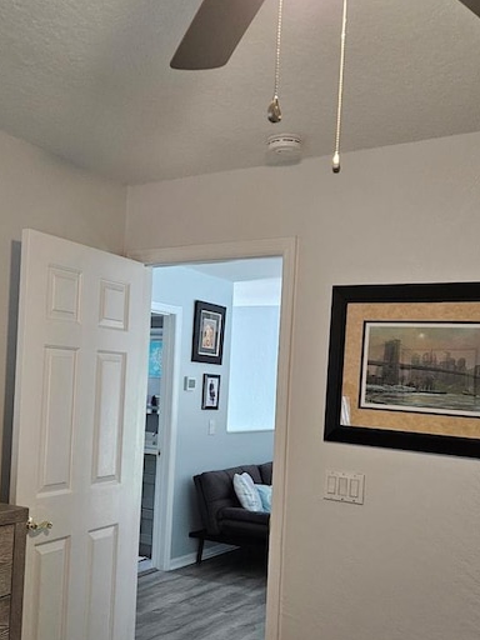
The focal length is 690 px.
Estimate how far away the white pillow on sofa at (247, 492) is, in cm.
586.3
